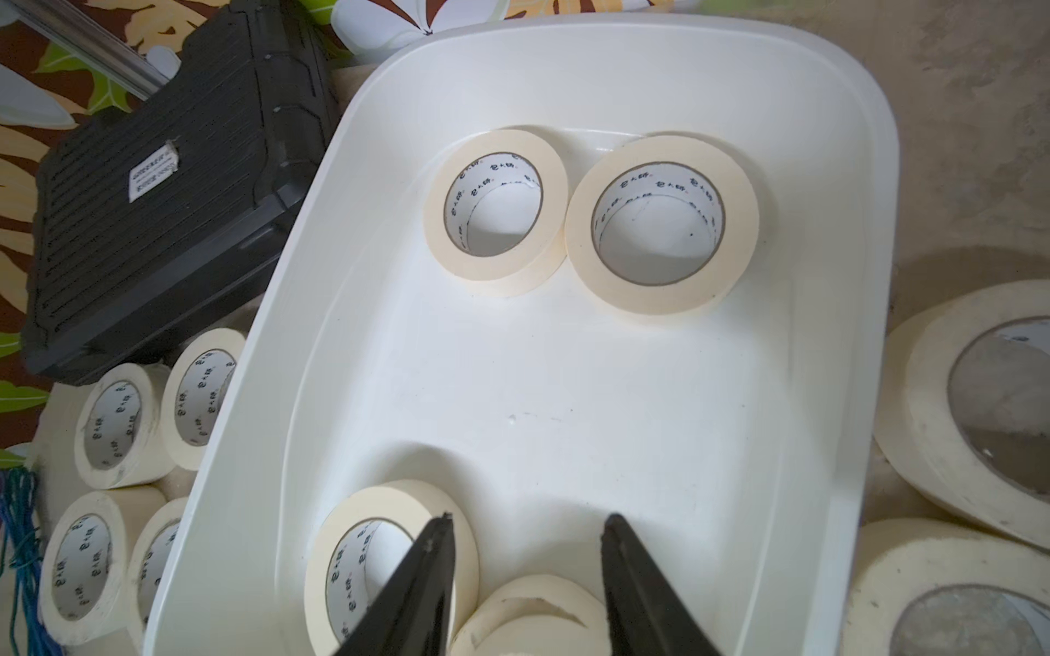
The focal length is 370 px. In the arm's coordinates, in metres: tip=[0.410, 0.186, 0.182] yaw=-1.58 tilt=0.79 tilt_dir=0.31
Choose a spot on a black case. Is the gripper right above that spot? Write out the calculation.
Black case: at (144, 269)
Going straight down, the gripper lands at: (598, 477)
Error right in the picture ≈ -0.381 m
Error up in the picture ≈ 0.153 m
Picture right, in the arm's axes = (cos(yaw), sin(yaw)) = (cos(-1.58), sin(-1.58)) = (-0.009, -1.000)
Picture up, in the arm's axes = (-sin(yaw), cos(yaw)) = (1.000, -0.009)
Move = error right × picture right + error up × picture up = -0.381 × (-0.009, -1.000) + 0.153 × (1.000, -0.009) = (0.156, 0.380) m
Target = tip + move = (0.410, 0.186) + (0.156, 0.380) = (0.566, 0.566) m
Length of the move = √(0.156² + 0.380²) = 0.411 m
Lined up (within 0.02 m)? 0.411 ≥ 0.02, so no
